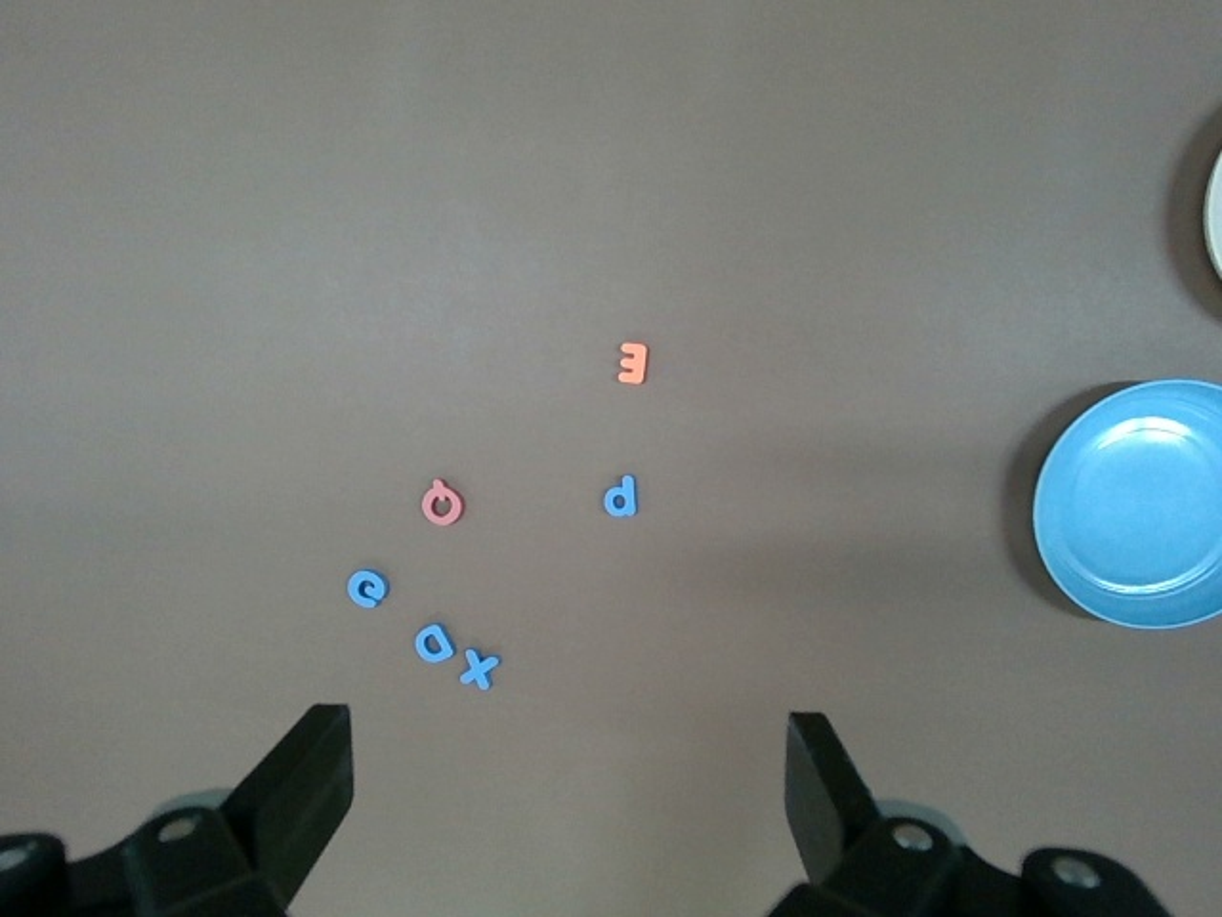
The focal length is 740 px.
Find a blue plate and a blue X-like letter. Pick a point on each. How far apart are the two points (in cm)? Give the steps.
Blue plate: pixel (1131, 478), depth ≈ 59.1 cm
Blue X-like letter: pixel (478, 667), depth ≈ 64.1 cm
Gap across the image ≈ 56.0 cm
Depth gap = 64.1 − 59.1 = 5.0 cm
Distance = √(gap across the image² + depth gap²) = √(56.0² + 5.0²) = 56.2 cm
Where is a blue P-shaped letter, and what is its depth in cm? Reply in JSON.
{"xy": [621, 497], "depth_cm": 61.6}
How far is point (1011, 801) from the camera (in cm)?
63.8
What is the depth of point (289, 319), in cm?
61.6
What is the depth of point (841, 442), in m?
0.60
